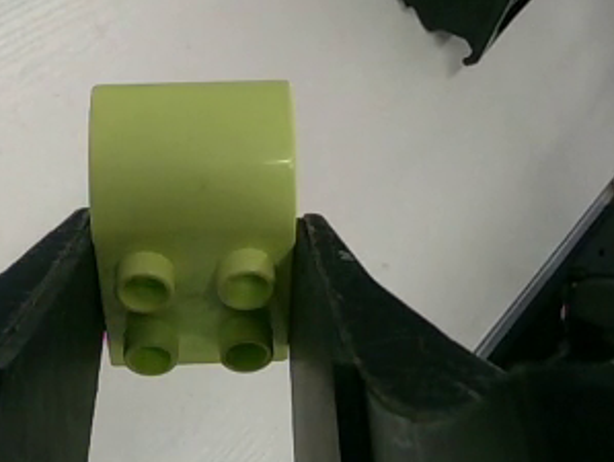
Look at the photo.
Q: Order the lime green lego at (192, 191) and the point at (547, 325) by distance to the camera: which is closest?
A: The lime green lego at (192, 191)
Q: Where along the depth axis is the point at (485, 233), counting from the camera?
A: 22.0 inches
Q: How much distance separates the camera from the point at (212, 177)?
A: 4.7 inches
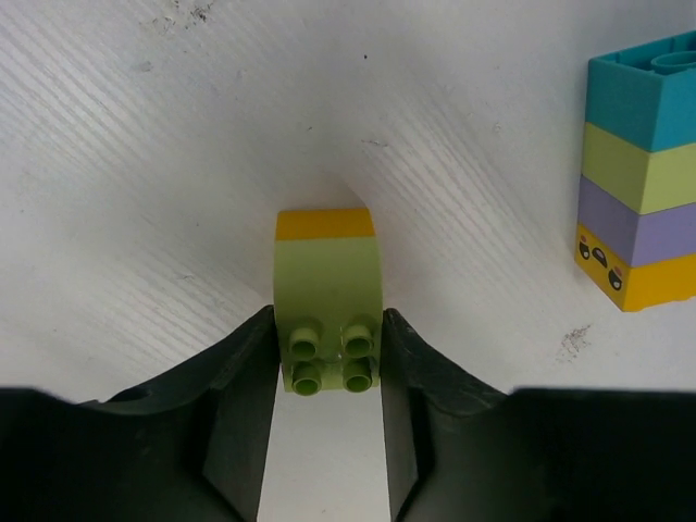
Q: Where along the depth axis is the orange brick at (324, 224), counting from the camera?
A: 5.3 inches
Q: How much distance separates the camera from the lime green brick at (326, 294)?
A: 4.9 inches
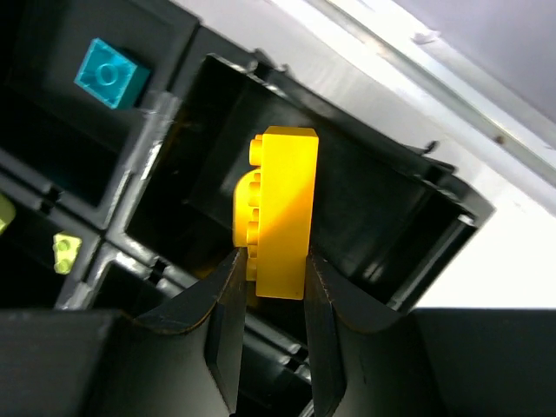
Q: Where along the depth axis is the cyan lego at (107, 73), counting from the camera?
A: 8.5 inches
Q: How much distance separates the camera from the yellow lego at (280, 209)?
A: 5.1 inches
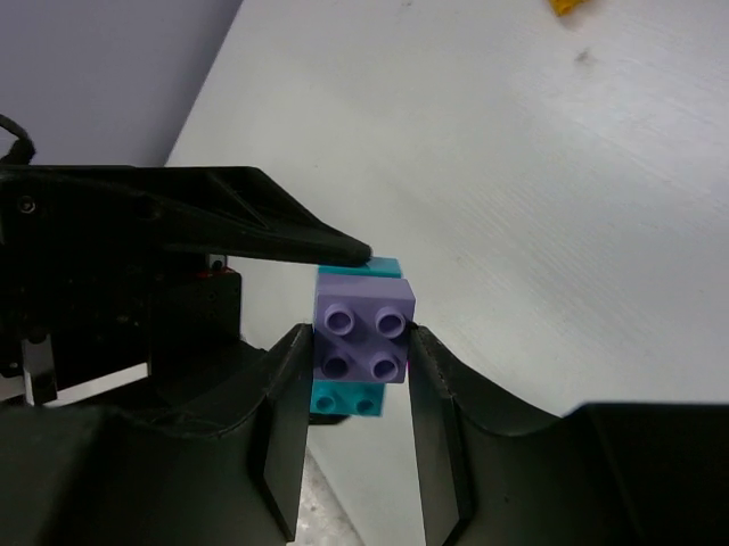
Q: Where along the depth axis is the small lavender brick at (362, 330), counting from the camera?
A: 5.6 inches
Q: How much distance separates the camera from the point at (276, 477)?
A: 3.4 inches
